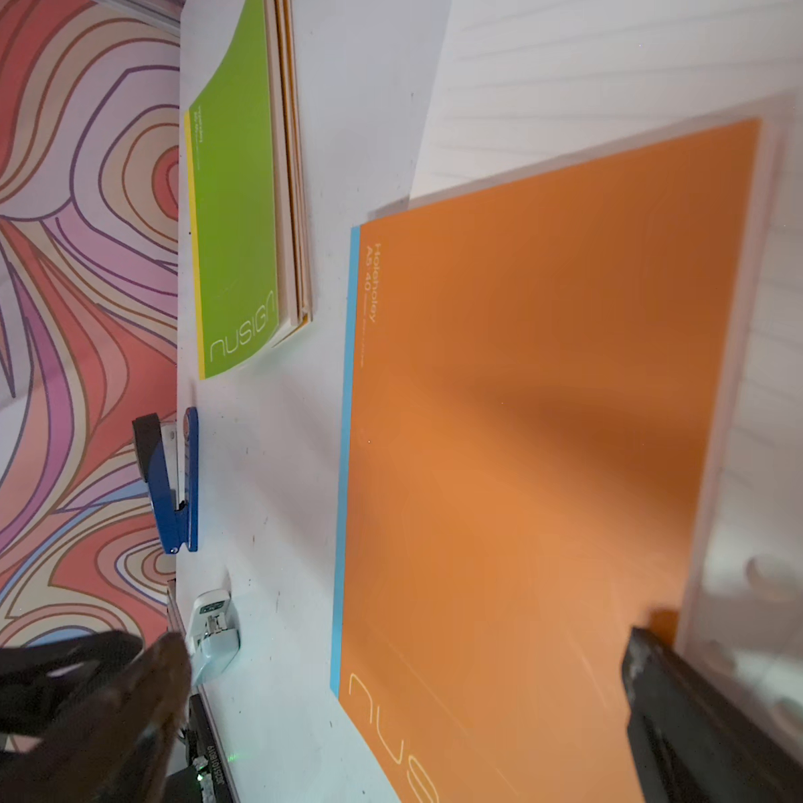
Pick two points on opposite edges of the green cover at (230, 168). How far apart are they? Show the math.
Physical size ≈ 21.6 cm
Edges: (226, 52), (238, 362)
Size in the image = √((238 - 226)² + (362 - 52)²) = 310 px
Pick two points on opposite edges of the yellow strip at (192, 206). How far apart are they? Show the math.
Physical size ≈ 22.2 cm
Edges: (187, 111), (203, 378)
Size in the image = √((203 - 187)² + (378 - 111)²) = 267 px
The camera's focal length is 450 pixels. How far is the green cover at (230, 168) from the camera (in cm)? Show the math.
Distance = focal length × physical size / size in the image = 450 × 21.6 / 310 = 31.4 cm
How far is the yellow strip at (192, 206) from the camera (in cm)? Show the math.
Distance = focal length × physical size / size in the image = 450 × 22.2 / 267 = 37.4 cm
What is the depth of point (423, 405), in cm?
16.6
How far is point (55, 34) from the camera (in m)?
0.520
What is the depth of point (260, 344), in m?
0.279
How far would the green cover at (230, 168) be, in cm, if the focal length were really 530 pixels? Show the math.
Distance = focal length × physical size / size in the image = 530 × 21.6 / 310 = 36.9 cm
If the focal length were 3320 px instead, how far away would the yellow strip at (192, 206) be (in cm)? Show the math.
Distance = focal length × physical size / size in the image = 3320 × 22.2 / 267 = 276.0 cm
